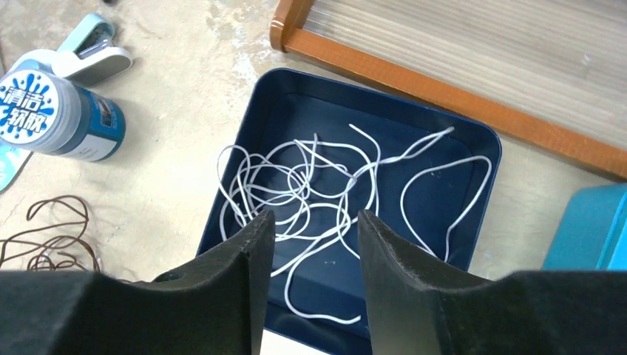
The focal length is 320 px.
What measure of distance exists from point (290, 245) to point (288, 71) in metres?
0.144

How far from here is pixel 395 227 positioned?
0.274m

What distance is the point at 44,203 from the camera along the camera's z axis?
0.309m

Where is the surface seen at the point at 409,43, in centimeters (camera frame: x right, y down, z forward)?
(8.1, -12.5, 28.7)

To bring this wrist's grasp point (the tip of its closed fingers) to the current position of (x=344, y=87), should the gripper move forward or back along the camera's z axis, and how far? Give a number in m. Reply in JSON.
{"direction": "forward", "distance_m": 0.088}

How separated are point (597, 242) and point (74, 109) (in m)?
0.399

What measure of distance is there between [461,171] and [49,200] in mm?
386

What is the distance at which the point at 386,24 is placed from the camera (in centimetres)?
29.1

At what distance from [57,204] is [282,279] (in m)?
0.236

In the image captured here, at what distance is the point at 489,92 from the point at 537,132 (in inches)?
2.09

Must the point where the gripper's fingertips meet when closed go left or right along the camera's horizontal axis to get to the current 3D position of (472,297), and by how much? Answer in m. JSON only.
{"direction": "right", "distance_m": 0.022}

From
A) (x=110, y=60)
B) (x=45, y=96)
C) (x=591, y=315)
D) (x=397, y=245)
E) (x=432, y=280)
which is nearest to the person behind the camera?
(x=591, y=315)

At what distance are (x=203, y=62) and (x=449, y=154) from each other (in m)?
0.244

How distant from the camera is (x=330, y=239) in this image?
279 millimetres

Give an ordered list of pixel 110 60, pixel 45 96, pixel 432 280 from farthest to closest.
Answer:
pixel 110 60, pixel 45 96, pixel 432 280

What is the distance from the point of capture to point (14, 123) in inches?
9.61

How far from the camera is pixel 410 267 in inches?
3.17

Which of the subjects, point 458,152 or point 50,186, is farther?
point 50,186

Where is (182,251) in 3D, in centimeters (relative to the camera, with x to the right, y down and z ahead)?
(-12.6, 6.3, 29.4)

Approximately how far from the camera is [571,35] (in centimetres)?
27.4

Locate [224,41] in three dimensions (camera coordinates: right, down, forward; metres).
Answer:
(-0.092, -0.136, 0.308)

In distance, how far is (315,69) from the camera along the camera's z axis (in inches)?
11.69

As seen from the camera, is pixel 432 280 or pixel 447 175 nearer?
pixel 432 280

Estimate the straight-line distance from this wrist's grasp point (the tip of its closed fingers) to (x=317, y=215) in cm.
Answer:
13.2

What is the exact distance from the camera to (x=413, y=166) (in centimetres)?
27.7

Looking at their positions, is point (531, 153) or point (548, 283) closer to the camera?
point (548, 283)

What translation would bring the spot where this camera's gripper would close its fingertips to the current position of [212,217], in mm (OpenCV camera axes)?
(-76, 10, 85)
